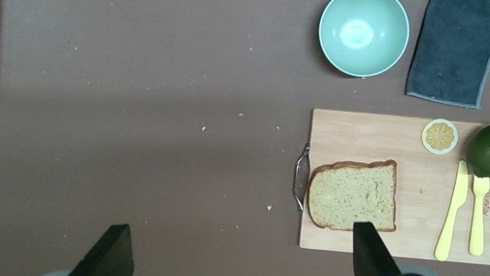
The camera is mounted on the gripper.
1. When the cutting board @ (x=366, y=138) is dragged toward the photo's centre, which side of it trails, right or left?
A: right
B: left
A
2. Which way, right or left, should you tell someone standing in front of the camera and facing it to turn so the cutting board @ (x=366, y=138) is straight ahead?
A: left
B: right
A
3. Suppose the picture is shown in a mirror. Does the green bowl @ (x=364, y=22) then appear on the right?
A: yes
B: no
B
